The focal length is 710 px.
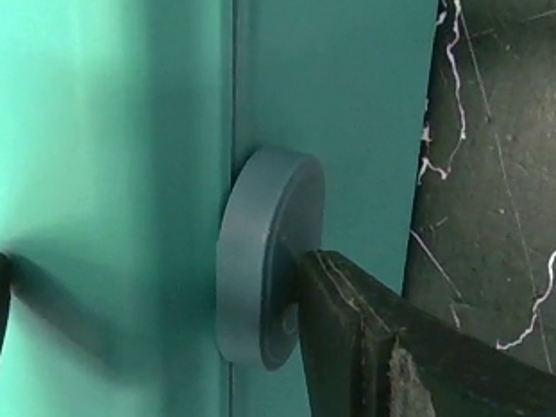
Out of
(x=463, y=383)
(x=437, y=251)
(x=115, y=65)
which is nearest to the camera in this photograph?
(x=463, y=383)

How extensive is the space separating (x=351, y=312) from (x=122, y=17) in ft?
0.187

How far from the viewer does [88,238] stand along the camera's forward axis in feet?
0.407

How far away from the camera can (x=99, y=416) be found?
14.4 cm

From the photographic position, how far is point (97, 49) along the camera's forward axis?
0.107m

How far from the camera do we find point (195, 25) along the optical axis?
114mm

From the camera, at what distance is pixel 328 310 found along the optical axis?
0.399 feet

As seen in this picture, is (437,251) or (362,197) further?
(437,251)

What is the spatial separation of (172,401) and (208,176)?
4.8 cm

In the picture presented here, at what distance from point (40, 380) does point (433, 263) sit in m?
0.162

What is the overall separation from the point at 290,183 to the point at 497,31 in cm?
12.4

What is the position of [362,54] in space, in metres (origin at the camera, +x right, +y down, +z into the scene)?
(0.021, -0.038, 0.178)

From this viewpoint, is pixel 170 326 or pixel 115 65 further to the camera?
pixel 170 326

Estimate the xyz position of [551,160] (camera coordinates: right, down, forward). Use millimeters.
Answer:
(86, -16, 233)

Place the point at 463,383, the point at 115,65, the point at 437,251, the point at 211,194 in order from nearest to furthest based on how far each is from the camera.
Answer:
the point at 463,383, the point at 115,65, the point at 211,194, the point at 437,251

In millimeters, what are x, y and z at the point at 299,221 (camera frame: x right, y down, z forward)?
(4, 2, 141)

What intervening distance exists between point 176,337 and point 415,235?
153 mm

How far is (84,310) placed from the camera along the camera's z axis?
133 mm

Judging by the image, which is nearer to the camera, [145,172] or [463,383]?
[463,383]

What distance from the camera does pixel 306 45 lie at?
0.493 ft

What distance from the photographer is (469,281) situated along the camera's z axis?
26.5 cm

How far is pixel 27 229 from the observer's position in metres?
0.133

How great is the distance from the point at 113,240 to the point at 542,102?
15.8 centimetres
